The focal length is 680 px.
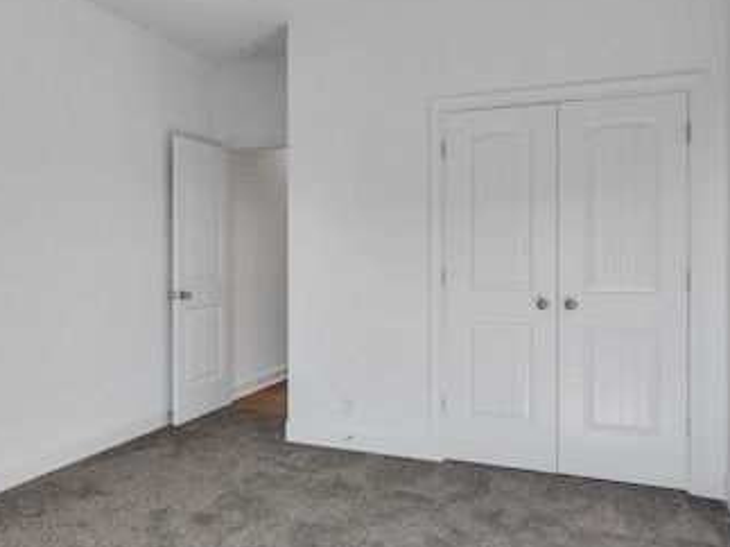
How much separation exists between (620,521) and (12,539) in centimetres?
258

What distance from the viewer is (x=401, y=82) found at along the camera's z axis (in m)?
3.94

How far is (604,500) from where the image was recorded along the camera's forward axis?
3421mm

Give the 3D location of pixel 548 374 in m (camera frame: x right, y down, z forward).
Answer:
(0.93, 0.53, 3.78)

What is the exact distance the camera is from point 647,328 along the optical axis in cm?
364

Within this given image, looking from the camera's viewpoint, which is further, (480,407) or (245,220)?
(245,220)

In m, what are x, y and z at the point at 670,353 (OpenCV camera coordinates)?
(1.45, 0.39, 3.62)

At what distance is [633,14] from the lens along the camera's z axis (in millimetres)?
3611

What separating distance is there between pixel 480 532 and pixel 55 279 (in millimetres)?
2446

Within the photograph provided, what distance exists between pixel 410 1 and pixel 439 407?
2.29 metres

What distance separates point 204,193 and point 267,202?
1233 mm

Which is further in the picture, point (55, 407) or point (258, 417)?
point (258, 417)

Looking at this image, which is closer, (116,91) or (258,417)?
(116,91)

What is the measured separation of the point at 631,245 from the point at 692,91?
0.78 metres

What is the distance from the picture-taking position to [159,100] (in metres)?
4.36

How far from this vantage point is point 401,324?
13.0ft

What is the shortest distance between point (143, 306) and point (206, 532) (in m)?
1.84

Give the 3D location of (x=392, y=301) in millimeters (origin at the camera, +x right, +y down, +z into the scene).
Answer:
(130, 161, 3979)

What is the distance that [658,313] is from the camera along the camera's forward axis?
143 inches

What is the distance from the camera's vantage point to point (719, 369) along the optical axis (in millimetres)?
3548

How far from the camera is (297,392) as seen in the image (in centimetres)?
415
